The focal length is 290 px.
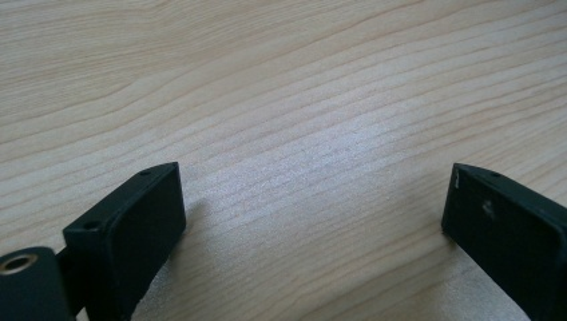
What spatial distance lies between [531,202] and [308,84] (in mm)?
89

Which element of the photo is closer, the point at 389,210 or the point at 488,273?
the point at 488,273

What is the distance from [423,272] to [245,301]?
0.058 metres

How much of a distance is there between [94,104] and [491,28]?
0.628 feet

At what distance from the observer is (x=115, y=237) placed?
0.197ft

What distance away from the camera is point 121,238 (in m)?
0.061

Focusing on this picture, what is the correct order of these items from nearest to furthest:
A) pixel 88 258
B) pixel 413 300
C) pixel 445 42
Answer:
pixel 88 258, pixel 413 300, pixel 445 42

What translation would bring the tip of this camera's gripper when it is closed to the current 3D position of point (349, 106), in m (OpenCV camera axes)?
(0.018, -0.031, 0.010)

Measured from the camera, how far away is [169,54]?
0.136 m

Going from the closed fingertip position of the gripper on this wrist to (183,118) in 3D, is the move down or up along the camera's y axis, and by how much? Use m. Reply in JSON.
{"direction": "up", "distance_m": 0.025}

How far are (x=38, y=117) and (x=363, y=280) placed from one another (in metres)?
0.143

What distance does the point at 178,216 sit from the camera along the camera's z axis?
0.088 metres

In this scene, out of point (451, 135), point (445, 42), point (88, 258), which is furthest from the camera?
point (445, 42)

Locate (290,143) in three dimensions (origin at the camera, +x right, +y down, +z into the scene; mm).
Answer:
(3, -7, 115)

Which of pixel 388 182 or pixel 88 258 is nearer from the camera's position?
pixel 88 258

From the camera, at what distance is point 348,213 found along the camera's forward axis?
10.3cm

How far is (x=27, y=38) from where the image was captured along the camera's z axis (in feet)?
0.461

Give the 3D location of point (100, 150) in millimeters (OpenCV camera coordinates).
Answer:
(-72, -4, 114)

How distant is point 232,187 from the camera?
0.107 m

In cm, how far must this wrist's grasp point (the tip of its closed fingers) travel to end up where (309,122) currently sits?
2.4

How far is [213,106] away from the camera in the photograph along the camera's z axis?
0.123m

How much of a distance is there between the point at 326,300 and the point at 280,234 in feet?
0.082

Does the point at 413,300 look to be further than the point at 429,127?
No

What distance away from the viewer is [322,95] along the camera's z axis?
12.6 cm

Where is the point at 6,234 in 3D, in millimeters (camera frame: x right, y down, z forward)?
(-95, 25, 99)

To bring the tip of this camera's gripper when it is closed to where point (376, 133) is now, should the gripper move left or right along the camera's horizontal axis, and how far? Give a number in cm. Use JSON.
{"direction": "right", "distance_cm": 2.8}

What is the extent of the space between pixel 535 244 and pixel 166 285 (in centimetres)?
9.9
